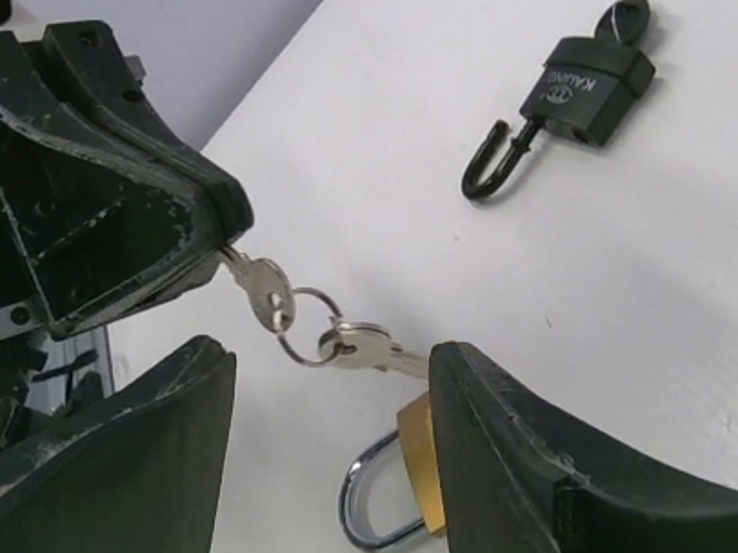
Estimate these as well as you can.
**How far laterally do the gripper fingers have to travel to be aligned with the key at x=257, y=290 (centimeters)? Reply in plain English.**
The left/right gap between the gripper fingers and the key at x=257, y=290 measures 2 centimeters to the left.

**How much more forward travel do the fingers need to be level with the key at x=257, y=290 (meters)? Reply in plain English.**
The forward distance from the fingertips along the tool axis to the key at x=257, y=290 is 0.03 meters.

